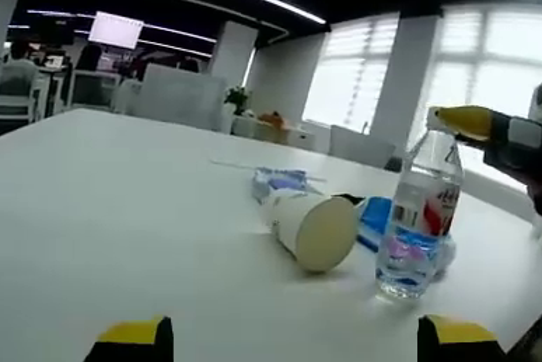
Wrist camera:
When pixel columns are numbered from the left, which object has the smaller column index, the paper cup seen at (315, 226) or the bottle seen at (427, 191)?
the paper cup
Counting objects from the left edge of the photo, would the paper cup seen at (315, 226) be counted before the bottle seen at (427, 191)?
yes
